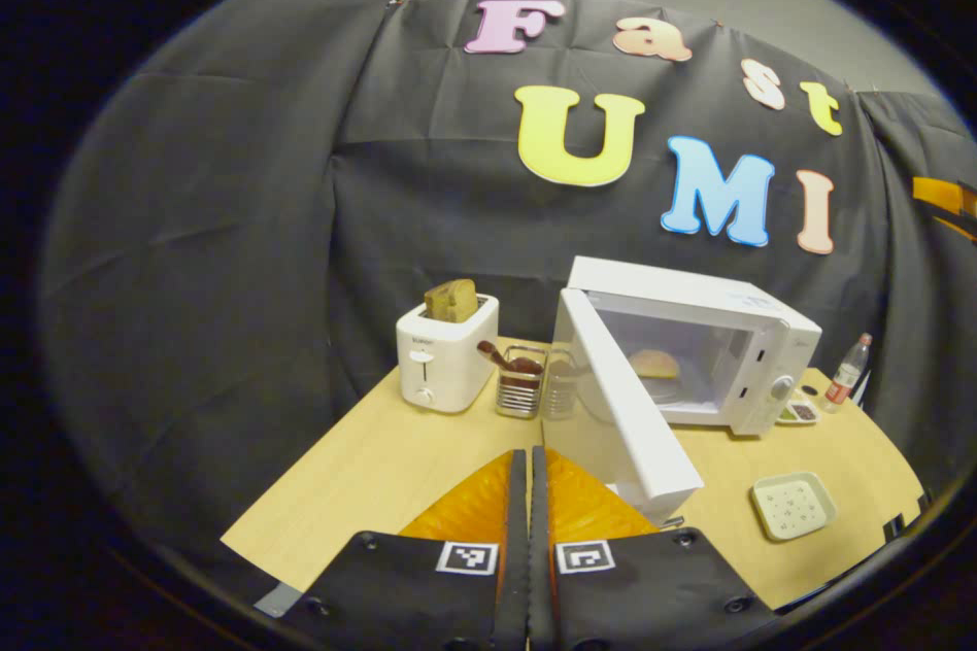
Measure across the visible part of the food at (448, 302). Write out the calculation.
True size ≈ 9.2 cm
Opposite edges: (426, 307), (477, 297)
Size in the image = √((477 - 426)² + (307 - 297)²) = 52 px
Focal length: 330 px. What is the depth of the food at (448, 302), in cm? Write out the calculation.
Distance from the camera = focal length · true size / size in the image = 330 · 9.2 / 52 = 58.4 cm
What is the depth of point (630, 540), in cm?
6.5
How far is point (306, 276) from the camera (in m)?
0.712
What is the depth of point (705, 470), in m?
0.418
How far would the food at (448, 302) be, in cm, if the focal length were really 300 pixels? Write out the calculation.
Distance from the camera = focal length · true size / size in the image = 300 · 9.2 / 52 = 53.1 cm
